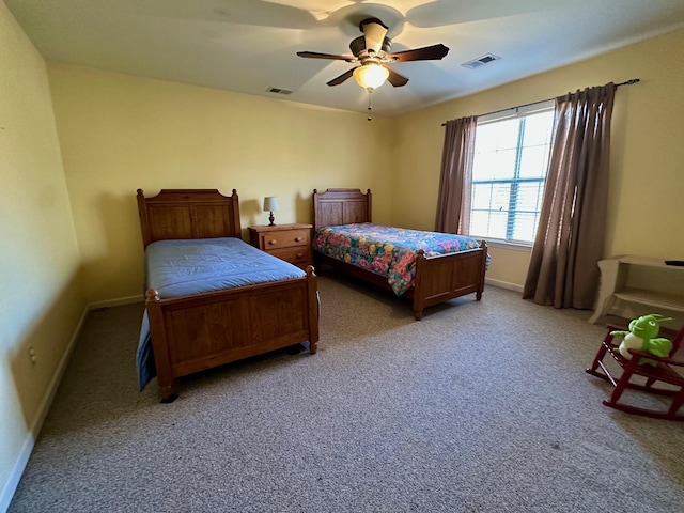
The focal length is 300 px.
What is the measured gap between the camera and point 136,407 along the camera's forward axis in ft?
6.16

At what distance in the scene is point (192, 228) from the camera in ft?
12.5

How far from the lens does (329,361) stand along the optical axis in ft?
7.75

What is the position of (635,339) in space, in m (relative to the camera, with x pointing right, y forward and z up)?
(1.84, 1.86, -0.52)

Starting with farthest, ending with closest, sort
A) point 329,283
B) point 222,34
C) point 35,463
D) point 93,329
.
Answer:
point 329,283 → point 93,329 → point 222,34 → point 35,463

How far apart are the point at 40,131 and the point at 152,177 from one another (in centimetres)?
112

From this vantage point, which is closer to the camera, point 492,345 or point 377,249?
point 492,345

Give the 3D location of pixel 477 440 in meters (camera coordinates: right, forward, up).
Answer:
(0.73, 1.60, -1.00)

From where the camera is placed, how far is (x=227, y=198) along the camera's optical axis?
3.98 metres

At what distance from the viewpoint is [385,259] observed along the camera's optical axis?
333 centimetres

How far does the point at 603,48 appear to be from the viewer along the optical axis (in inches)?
113

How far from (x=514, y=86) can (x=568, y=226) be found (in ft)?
6.06

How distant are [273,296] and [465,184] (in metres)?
3.32

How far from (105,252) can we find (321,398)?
321 cm

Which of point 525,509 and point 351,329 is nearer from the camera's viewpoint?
point 525,509

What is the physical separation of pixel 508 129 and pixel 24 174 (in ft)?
16.0

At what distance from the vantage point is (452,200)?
4410 millimetres

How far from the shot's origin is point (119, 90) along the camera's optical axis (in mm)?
3324

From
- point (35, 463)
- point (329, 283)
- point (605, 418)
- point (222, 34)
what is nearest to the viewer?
point (35, 463)

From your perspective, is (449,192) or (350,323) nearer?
(350,323)

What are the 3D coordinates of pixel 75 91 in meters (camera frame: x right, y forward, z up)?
(-2.80, 3.12, 1.74)

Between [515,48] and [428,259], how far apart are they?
2.15m

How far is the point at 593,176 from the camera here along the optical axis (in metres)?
3.06
